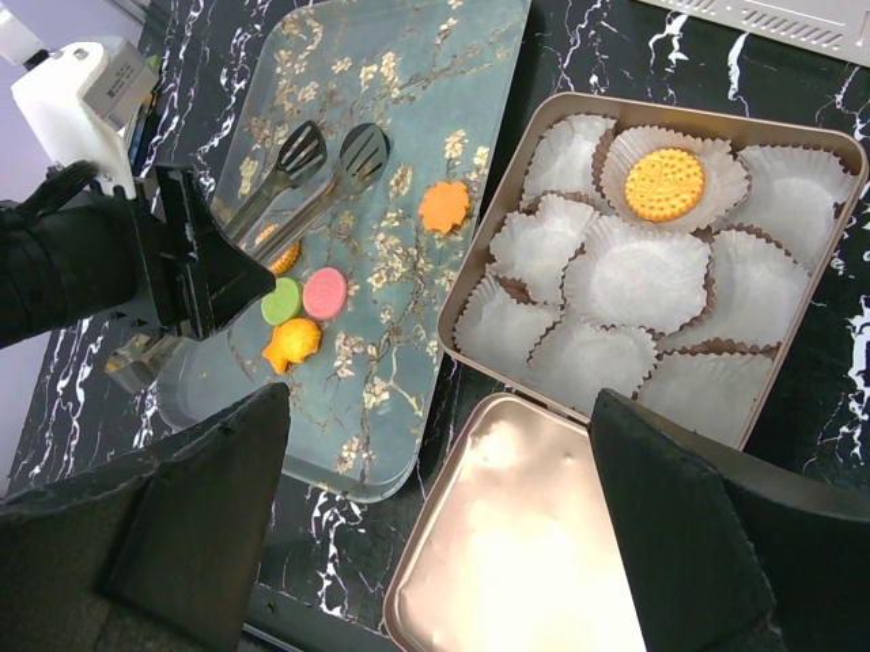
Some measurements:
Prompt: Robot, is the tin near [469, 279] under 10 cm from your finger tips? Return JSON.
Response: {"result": false}

